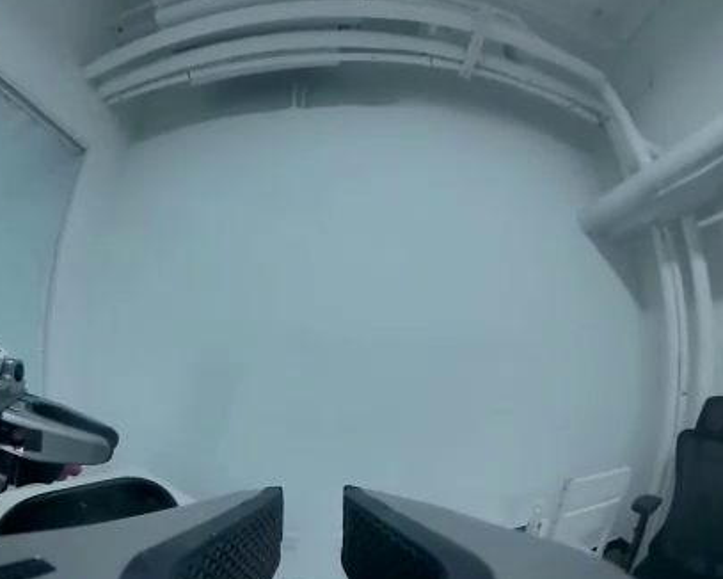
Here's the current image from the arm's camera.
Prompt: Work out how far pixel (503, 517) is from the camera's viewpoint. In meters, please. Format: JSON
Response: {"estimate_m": 0.98}

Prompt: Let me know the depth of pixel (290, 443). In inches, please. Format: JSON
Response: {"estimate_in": 39}

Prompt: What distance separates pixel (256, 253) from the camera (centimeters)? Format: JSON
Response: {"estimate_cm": 121}

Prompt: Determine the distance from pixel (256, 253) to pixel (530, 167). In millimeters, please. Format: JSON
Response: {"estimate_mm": 1636}

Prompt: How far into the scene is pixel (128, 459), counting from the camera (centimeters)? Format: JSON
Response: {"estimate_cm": 85}

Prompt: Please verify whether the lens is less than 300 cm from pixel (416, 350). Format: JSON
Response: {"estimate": true}

